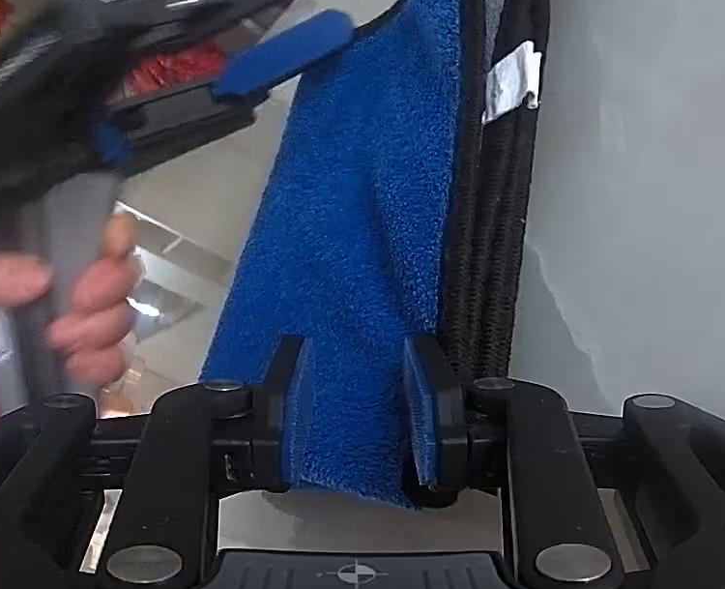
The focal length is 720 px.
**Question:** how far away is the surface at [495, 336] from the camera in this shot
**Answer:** about 6.3 inches

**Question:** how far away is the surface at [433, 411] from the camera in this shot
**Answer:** about 3.9 inches

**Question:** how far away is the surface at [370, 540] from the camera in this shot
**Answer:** about 6.0 inches

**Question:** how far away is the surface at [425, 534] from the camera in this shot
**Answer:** about 5.5 inches

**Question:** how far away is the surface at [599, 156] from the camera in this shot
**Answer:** about 6.5 inches

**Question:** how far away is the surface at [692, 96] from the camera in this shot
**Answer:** about 5.6 inches

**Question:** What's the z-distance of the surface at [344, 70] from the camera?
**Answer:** about 10.4 inches

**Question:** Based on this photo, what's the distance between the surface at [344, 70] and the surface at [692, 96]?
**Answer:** about 6.0 inches

